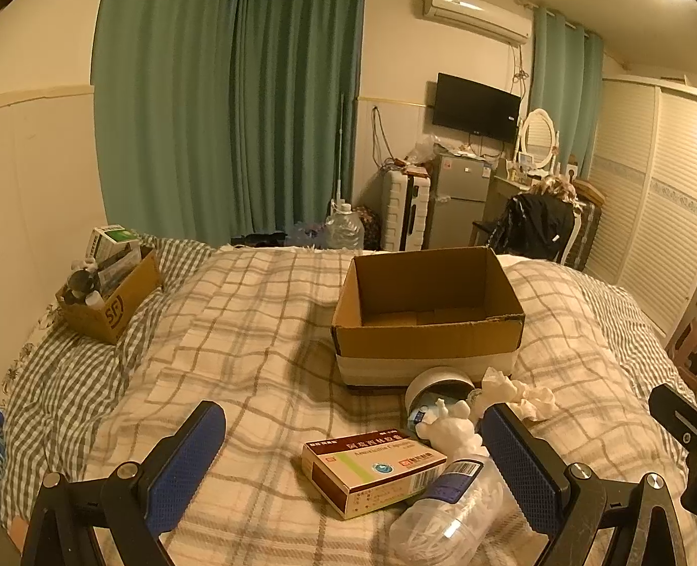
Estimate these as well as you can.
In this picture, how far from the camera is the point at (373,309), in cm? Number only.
52.3

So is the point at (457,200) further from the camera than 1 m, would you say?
yep

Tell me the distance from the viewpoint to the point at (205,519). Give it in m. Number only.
0.145

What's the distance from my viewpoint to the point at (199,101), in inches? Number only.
55.1

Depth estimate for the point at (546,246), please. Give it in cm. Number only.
135.1

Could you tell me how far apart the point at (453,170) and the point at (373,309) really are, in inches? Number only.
70.2

